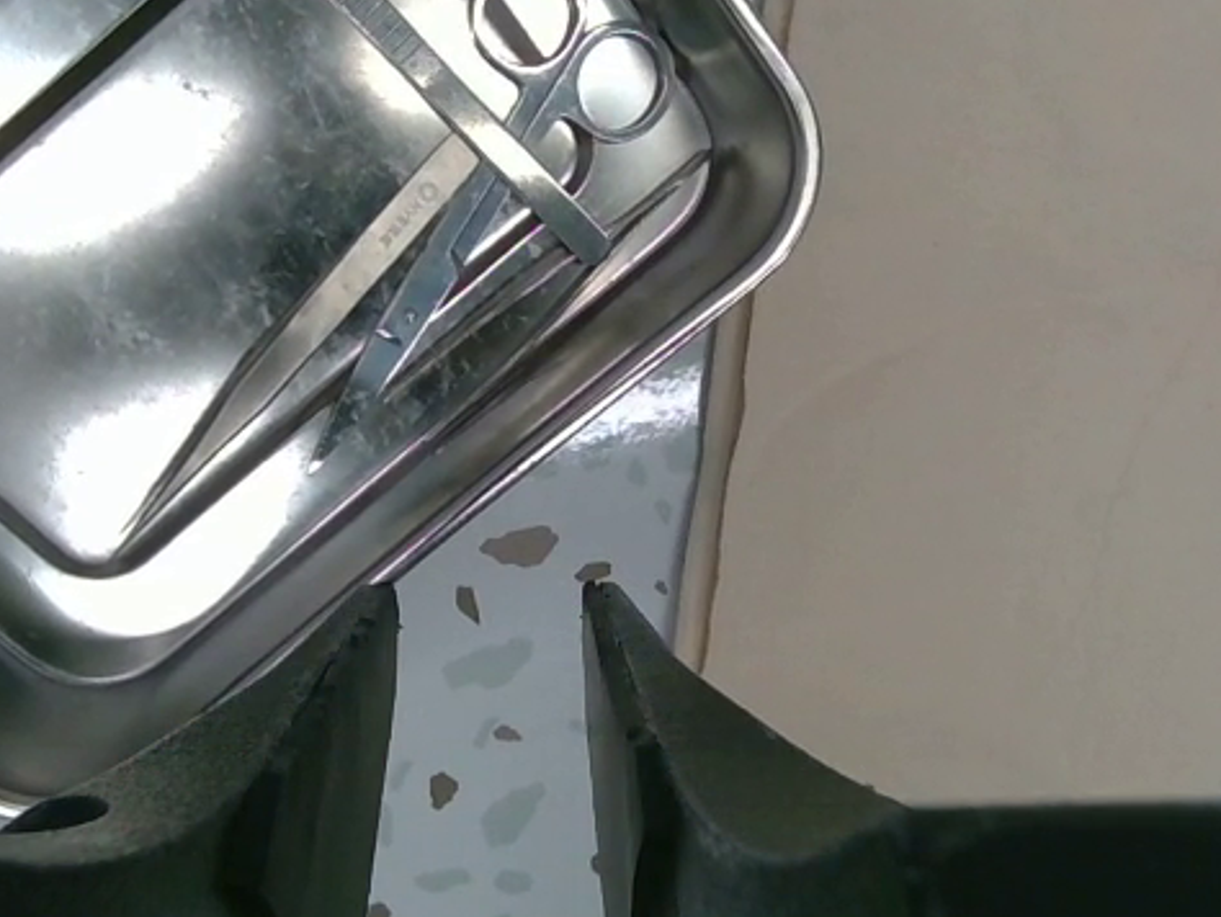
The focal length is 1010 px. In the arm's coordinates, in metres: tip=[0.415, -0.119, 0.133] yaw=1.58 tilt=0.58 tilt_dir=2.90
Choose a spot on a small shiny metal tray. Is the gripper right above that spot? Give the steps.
Small shiny metal tray: pixel (47, 135)
Spot straight below the gripper: (437, 400)
Gap right in the image ≈ -0.085 m
Gap up in the image ≈ 0.065 m
Image right, in the arm's axes = (cos(yaw), sin(yaw)) = (cos(1.58), sin(1.58)) = (-0.009, 1.000)
Image up, in the arm's axes = (-sin(yaw), cos(yaw)) = (-1.000, -0.009)
Move = gap right × image right + gap up × image up = -0.085 × (-0.009, 1.000) + 0.065 × (-1.000, -0.009) = (-0.064, -0.086) m
Goal = tip + move = (0.415, -0.119) + (-0.064, -0.086) = (0.351, -0.205) m
Distance to move = √((-0.064)² + (-0.086)²) = 0.107 m
Lined up (within 0.02 m)? 0.107 ≥ 0.02, so no
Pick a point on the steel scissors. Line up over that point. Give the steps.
Steel scissors: pixel (549, 78)
Spot straight below the gripper: (437, 400)
Gap right in the image ≈ 0.029 m
Gap up in the image ≈ 0.079 m
Image right, in the arm's axes = (cos(yaw), sin(yaw)) = (cos(1.58), sin(1.58)) = (-0.009, 1.000)
Image up, in the arm's axes = (-sin(yaw), cos(yaw)) = (-1.000, -0.009)
Move = gap right × image right + gap up × image up = 0.029 × (-0.009, 1.000) + 0.079 × (-1.000, -0.009) = (-0.079, 0.028) m
Goal = tip + move = (0.415, -0.119) + (-0.079, 0.028) = (0.336, -0.091) m
Distance to move = √((-0.079)² + 0.028²) = 0.084 m
Lined up before the move (within 0.02 m)? 0.084 ≥ 0.02, so no
